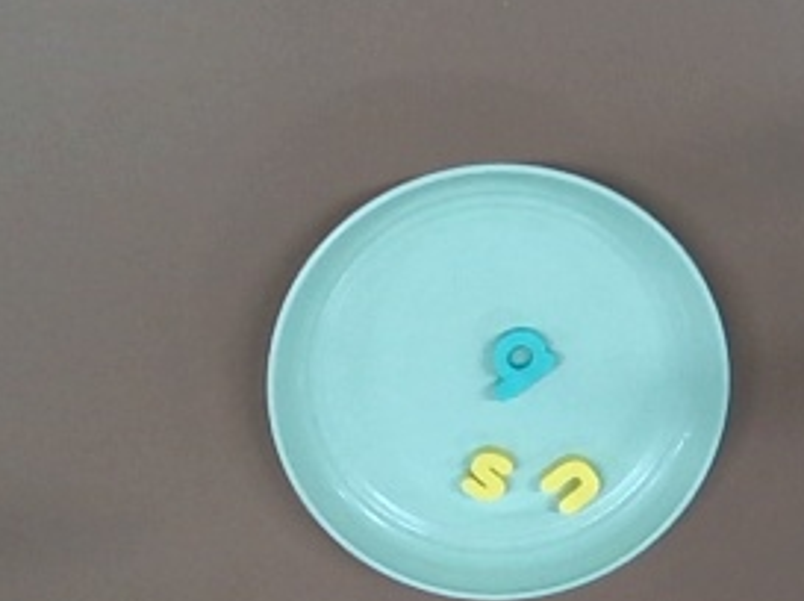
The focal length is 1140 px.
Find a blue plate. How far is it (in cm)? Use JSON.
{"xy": [499, 375], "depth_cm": 50.8}
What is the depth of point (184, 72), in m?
0.451
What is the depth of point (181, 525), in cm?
53.0
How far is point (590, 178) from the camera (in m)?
0.481
